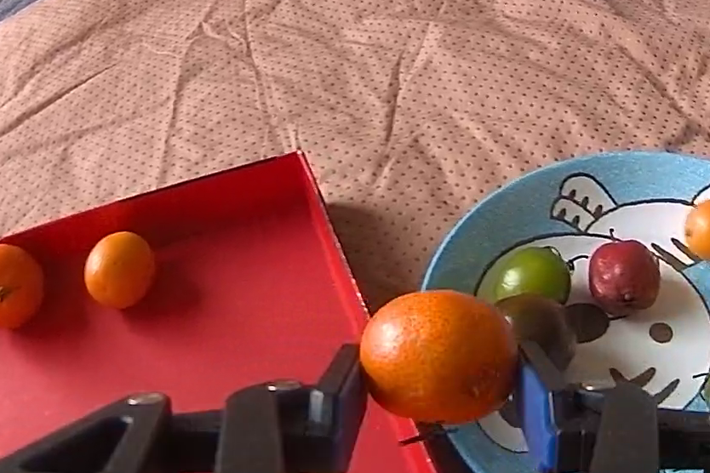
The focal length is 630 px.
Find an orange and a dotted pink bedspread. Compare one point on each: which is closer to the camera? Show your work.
Orange: pixel (437, 355), depth: about 12.7 cm
Dotted pink bedspread: pixel (588, 28), depth: about 41.5 cm
Comparison: 12.7 < 41.5
Closer: orange
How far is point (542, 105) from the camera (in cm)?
35.7
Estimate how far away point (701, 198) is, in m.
0.30
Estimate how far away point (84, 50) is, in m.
0.44
